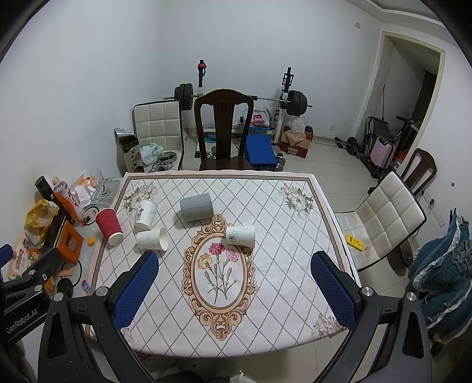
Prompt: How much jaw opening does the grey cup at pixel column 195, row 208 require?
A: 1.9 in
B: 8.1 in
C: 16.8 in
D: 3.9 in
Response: D

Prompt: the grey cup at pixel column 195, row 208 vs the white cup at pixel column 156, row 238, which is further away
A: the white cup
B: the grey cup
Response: B

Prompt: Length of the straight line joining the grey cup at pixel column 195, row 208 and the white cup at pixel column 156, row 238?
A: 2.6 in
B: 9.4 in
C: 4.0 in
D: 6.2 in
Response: D

